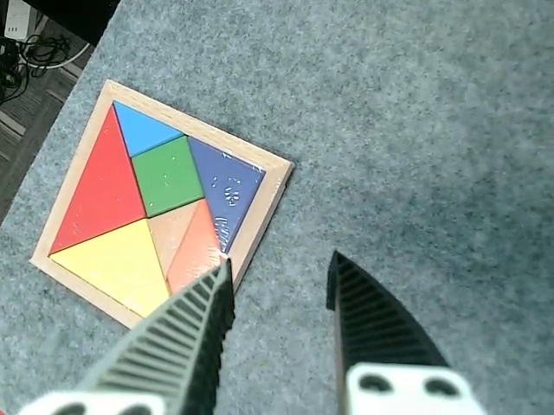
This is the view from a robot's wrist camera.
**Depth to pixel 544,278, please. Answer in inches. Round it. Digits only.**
7

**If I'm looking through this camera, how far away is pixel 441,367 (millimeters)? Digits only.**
76

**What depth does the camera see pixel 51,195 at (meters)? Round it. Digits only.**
0.23

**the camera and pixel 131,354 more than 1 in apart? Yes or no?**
Yes

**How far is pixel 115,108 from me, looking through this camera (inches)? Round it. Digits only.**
8

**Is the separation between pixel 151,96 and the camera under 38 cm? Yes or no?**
Yes

